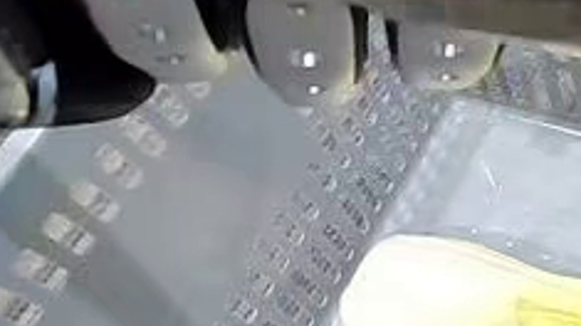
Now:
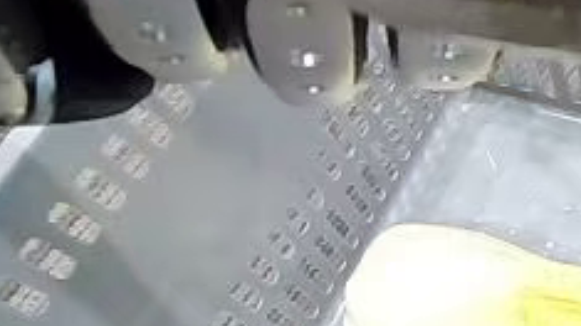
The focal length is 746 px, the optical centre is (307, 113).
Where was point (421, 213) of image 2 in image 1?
[418, 224]
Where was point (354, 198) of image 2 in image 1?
[350, 210]
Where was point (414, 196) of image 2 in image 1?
[410, 206]
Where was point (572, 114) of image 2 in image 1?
[566, 125]
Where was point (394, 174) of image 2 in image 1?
[389, 185]
